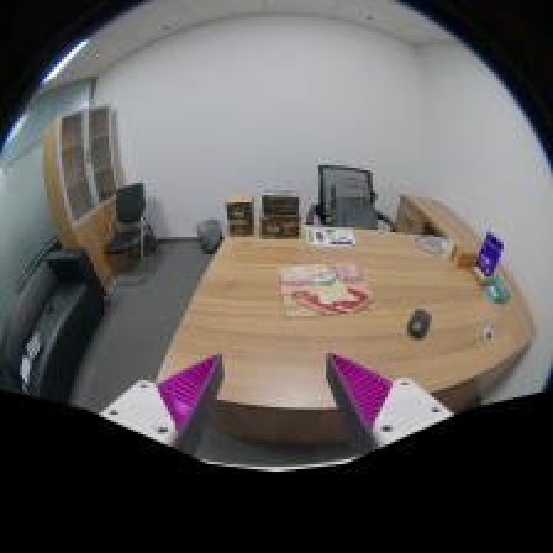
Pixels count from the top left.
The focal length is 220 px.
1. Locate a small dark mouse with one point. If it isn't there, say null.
column 418, row 322
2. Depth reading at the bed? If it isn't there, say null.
null
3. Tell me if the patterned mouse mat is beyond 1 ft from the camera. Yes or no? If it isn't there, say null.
Yes
